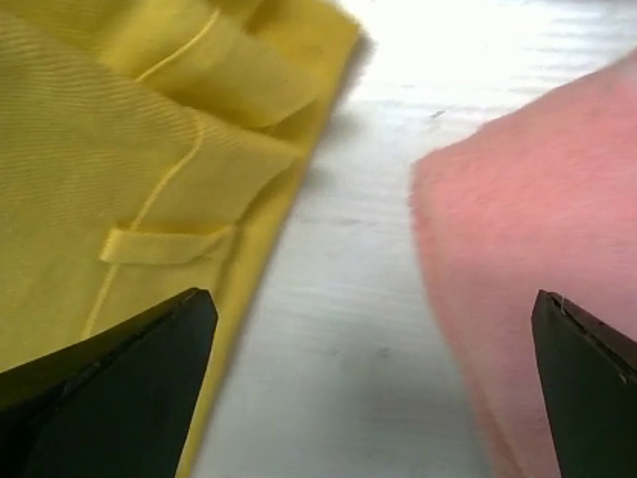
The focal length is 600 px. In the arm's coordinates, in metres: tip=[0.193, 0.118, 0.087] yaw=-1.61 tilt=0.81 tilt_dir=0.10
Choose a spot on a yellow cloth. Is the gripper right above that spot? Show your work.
Yellow cloth: at (125, 82)
Where the gripper would land: (409, 266)
Error right in the image ≈ -0.059 m
Error up in the image ≈ 0.055 m
Image right, in the arm's axes = (cos(yaw), sin(yaw)) = (cos(-1.61), sin(-1.61)) = (-0.039, -0.999)
Image up, in the arm's axes = (-sin(yaw), cos(yaw)) = (0.999, -0.039)
Move = error right * image right + error up * image up = -0.059 * (-0.039, -0.999) + 0.055 * (0.999, -0.039) = (0.057, 0.057) m
Target = tip + move = (0.193, 0.118) + (0.057, 0.057) = (0.250, 0.175) m
Distance to move = sqrt(0.057^2 + 0.057^2) = 0.081 m
Lined up (within 0.02 m)? 0.081 >= 0.02, so no
